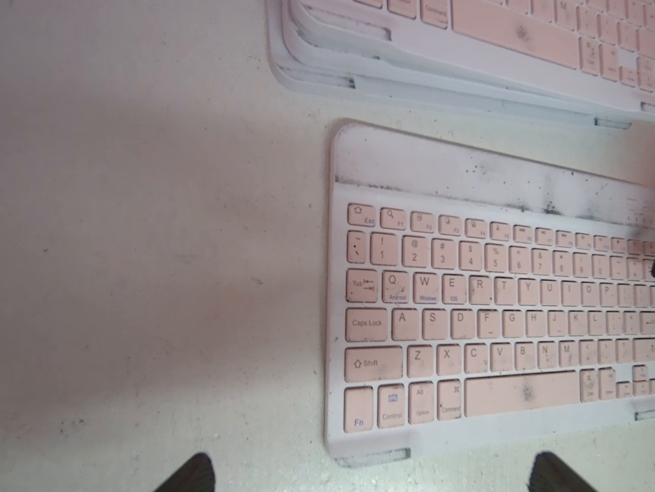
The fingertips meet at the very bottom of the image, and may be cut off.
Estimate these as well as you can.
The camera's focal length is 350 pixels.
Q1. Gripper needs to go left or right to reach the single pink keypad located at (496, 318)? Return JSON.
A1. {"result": "right"}

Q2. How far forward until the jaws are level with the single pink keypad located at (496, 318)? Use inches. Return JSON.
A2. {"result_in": 4.1}

